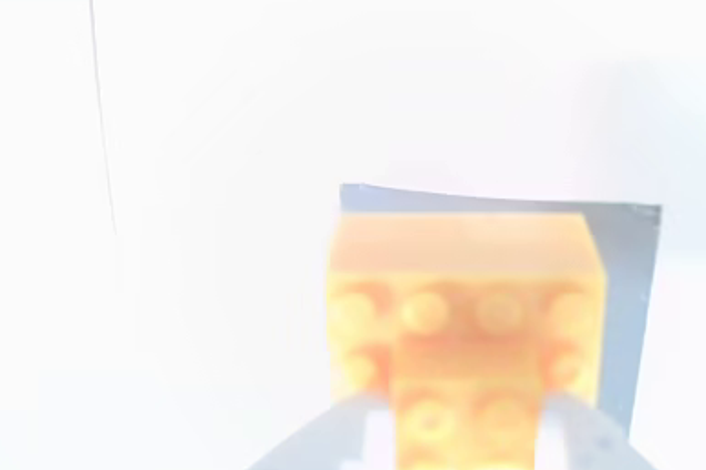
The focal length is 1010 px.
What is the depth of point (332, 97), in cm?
15.5
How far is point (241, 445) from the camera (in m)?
0.185
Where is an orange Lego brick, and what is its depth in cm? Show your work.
Location: (464, 317)
Edges: (329, 346), (599, 346)
Apparent size = 599 − 329 = 270 px
Real size ≈ 3.3 cm
Depth = focal length × real size / apparent size = 1010 × 3.3 / 270 = 12.3 cm
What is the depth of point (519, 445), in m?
0.112
